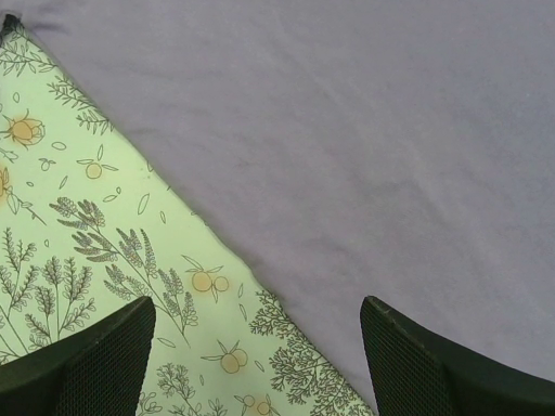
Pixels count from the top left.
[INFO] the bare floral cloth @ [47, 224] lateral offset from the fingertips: 11.9 cm left
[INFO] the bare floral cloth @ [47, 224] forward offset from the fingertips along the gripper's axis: 8.3 cm
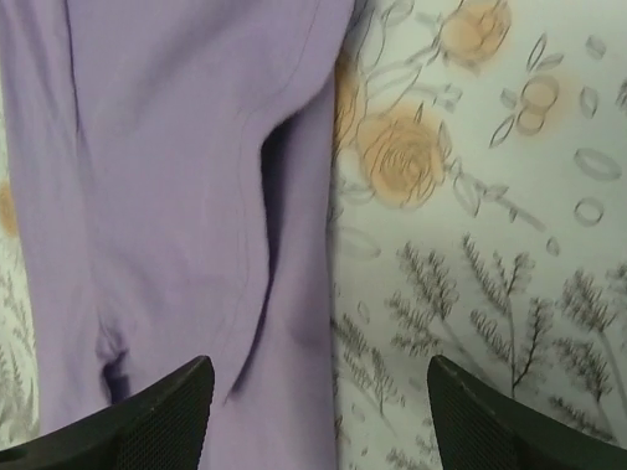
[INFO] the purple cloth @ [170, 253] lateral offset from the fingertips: 6.7 cm left
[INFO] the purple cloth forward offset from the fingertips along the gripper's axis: 7.3 cm
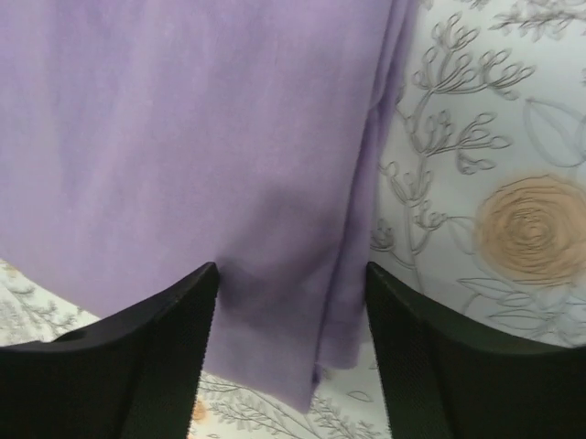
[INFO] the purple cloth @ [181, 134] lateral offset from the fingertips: 5.0 cm left
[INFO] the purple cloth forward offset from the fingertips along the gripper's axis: 5.5 cm
